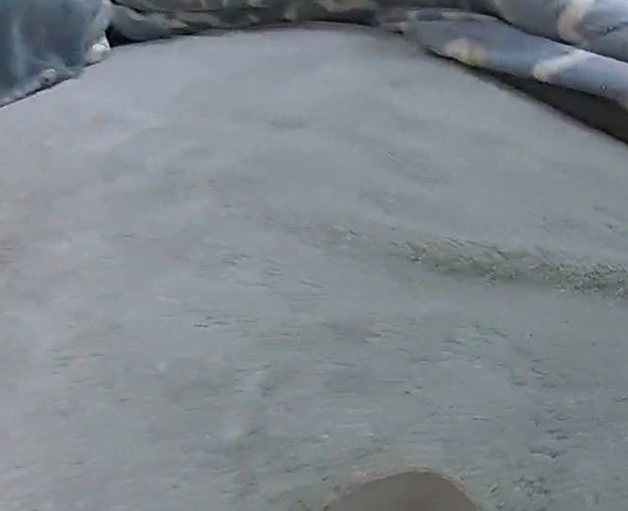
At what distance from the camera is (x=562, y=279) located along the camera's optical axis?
203 millimetres

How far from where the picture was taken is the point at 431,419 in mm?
151

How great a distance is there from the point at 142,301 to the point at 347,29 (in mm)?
596

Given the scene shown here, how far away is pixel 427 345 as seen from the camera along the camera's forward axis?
0.18 m

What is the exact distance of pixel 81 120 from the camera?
18.18 inches

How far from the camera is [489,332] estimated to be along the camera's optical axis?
0.592ft

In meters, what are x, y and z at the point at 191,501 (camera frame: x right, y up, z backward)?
(-0.034, -0.059, -0.136)

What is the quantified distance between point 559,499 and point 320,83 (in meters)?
0.41

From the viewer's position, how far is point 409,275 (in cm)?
21.2

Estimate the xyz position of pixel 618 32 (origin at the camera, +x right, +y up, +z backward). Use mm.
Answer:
(211, 183, -374)

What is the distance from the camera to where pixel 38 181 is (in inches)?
13.85

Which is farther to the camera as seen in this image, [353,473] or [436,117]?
[436,117]

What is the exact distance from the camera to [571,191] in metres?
0.27

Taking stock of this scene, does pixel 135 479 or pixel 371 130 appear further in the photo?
pixel 371 130

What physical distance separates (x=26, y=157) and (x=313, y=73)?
0.25 meters

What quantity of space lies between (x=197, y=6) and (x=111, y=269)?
665 mm

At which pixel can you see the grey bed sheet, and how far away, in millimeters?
(293, 272), 220 millimeters

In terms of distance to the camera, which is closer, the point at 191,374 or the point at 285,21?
the point at 191,374
